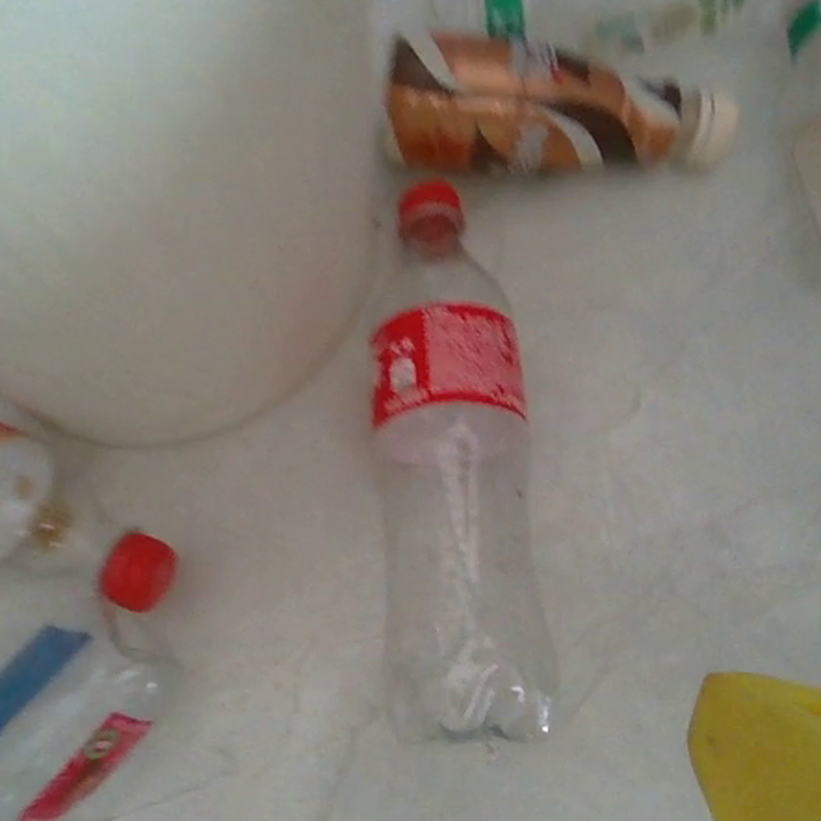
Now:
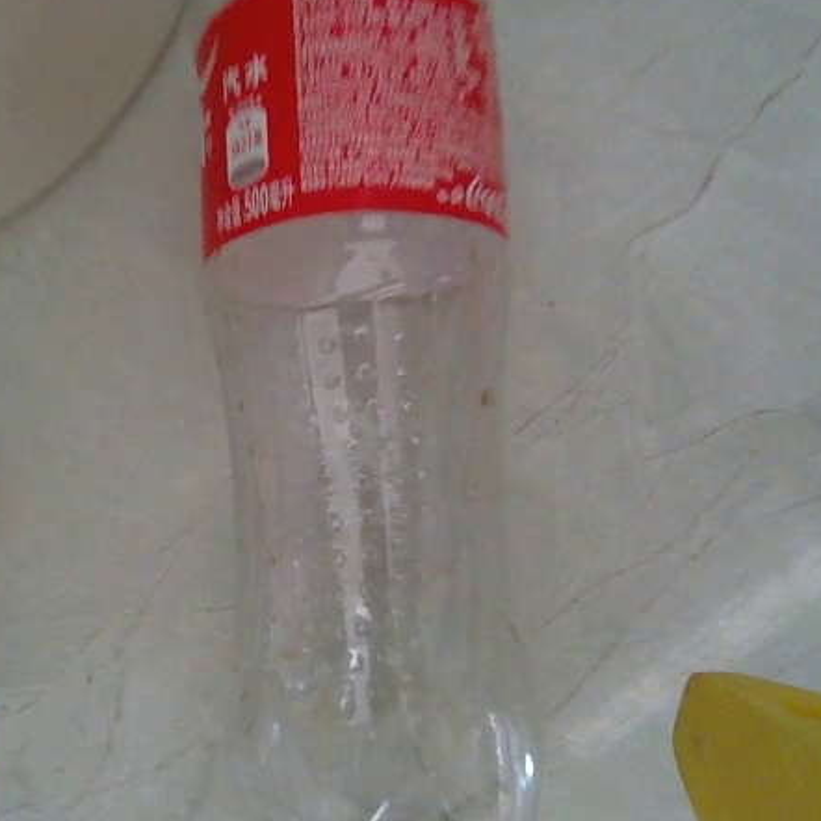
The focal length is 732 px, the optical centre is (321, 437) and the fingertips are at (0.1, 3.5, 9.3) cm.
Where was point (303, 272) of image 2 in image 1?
[429, 431]
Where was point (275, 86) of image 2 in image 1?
[417, 350]
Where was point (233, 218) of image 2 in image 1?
[395, 405]
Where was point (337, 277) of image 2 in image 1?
[446, 433]
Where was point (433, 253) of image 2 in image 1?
[491, 422]
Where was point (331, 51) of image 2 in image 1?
[441, 336]
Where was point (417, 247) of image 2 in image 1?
[483, 419]
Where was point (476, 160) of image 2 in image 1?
[509, 384]
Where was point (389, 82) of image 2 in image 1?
[468, 349]
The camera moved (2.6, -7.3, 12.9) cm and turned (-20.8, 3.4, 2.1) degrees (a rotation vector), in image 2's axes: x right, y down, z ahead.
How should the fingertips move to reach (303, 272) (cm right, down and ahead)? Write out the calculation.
In image 1: (429, 431)
Lens distortion: small
Corrected for the turn = (429, 431) rotated by (20.8, -3.4, -2.1) degrees = (385, 150)
Disparity in y = 150 - 272 = -122 px
Pixels from centre = 150 - 437 = -287 px
Depth = (focal length * move down - pixels from centre * move ahead) / disparity = (732 * (-7.3) - (-287) * 12.9) / (-122) = (-5343.6 - (-3702.3)) / (-122) = -1641.3 / (-122) = 13.5 cm
Right of the camera = (x - centre x) * depth / focal length = (303 - 321) * 13.5 / 732 = -0.3 cm
Down from the camera = (y - centre y) * depth / focal length = (272 - 437) * 13.5 / 732 = -3.0 cm
From the fingertips = (right, down, depth) - fingertips = (-0.3, -3.0, 13.5) - (0.1, 3.5, 9.3) = (-0.4, -6.5, 4.2) cm
Between the fingers? no
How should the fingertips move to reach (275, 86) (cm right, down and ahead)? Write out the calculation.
In image 1: (417, 350)
Lens distortion: small
Corrected for the turn = (417, 350) rotated by (20.8, -3.4, -2.1) degrees = (373, 53)
Disparity in x = 373 - 275 = 98 px
Pixels from centre = 373 - 321 = 52 px
Depth = (focal length * move right - pixels from centre * move ahead) / disparity = (732 * 2.6 - 52 * 12.9) / 98 = (1903.2 - 670.8) / 98 = 1232.4 / 98 = 12.6 cm
Right of the camera = (x - centre x) * depth / focal length = (275 - 321) * 12.6 / 732 = -0.8 cm
Down from the camera = (y - centre y) * depth / focal length = (86 - 437) * 12.6 / 732 = -6.0 cm
From the fingertips = (right, down, depth) - fingertips = (-0.8, -6.0, 12.6) - (0.1, 3.5, 9.3) = (-0.9, -9.5, 3.3) cm
Between the fingers? no
